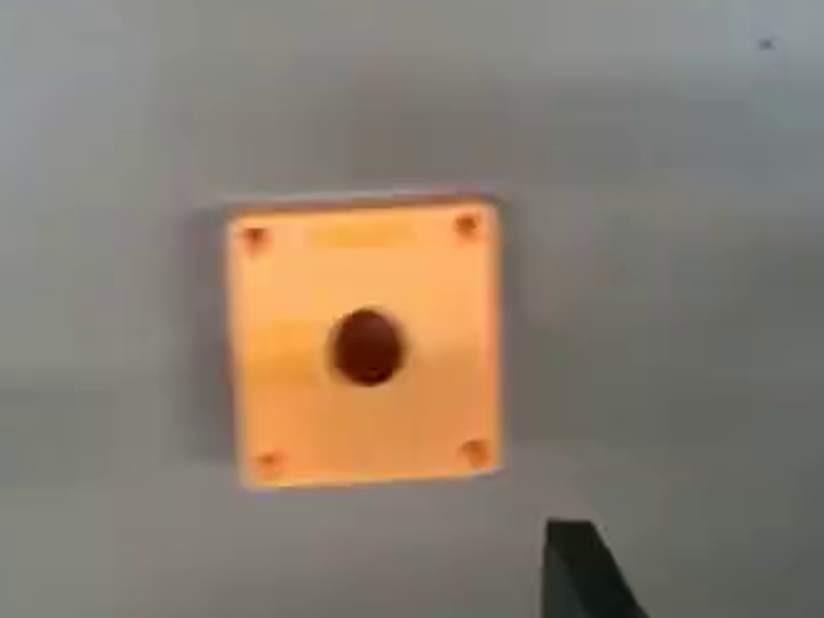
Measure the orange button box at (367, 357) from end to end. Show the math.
Real size: about 7.6 cm
Edges: (360, 207), (374, 480)
Size in the image = sqrt((374 - 360)^2 + (480 - 207)^2) = 273 px
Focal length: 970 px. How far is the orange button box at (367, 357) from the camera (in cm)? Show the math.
Depth = focal length * real size / size in the image = 970 * 7.6 / 273 = 27.0 cm
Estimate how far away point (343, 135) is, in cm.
28.3
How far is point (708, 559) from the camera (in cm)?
30.4
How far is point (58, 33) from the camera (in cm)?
27.6
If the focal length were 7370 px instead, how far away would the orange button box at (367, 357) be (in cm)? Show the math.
Depth = focal length * real size / size in the image = 7370 * 7.6 / 273 = 205.2 cm
